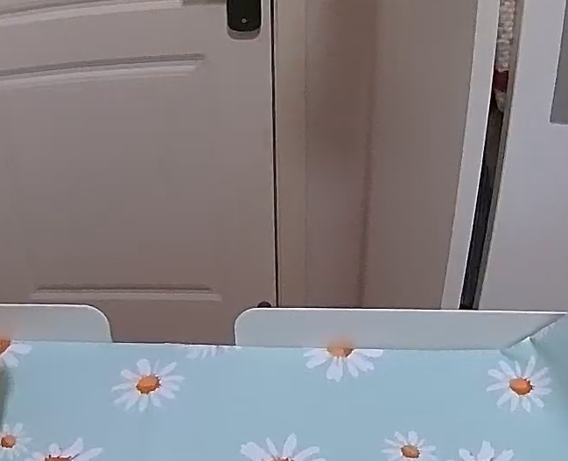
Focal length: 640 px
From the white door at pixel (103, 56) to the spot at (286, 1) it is 0.4 metres.
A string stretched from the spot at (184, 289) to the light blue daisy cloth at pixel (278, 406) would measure 1.1 metres.
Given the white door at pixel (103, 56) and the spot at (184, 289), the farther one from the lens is the spot at (184, 289).
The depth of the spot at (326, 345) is 0.5 metres.
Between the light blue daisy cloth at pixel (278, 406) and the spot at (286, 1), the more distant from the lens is the spot at (286, 1).
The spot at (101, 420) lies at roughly 0.5 metres from the camera.
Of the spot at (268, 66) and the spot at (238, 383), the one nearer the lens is the spot at (238, 383).
